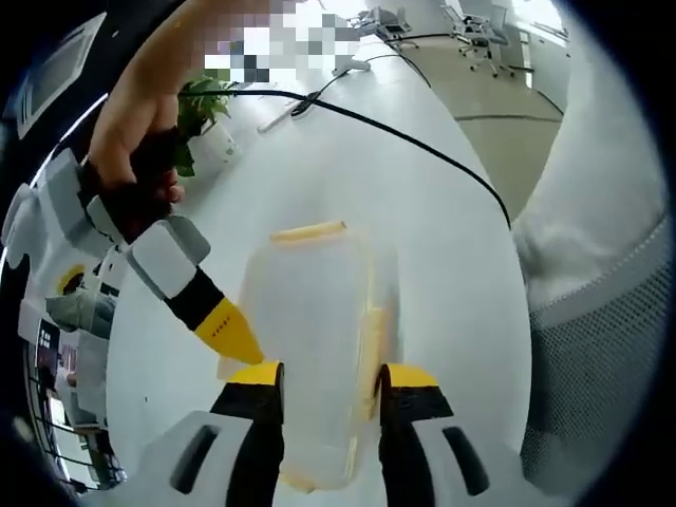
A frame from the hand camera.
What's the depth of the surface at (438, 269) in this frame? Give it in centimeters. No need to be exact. Maybe 18 centimeters.
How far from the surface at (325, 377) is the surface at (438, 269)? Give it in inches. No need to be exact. Around 5 inches, point to point.
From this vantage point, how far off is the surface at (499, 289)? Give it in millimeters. It's roughly 150 millimeters from the lens.
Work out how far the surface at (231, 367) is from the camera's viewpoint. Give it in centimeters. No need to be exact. Approximately 22 centimeters.
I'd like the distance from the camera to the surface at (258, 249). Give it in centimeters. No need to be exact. Depth: 29 centimeters.
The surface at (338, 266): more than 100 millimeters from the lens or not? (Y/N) Y.
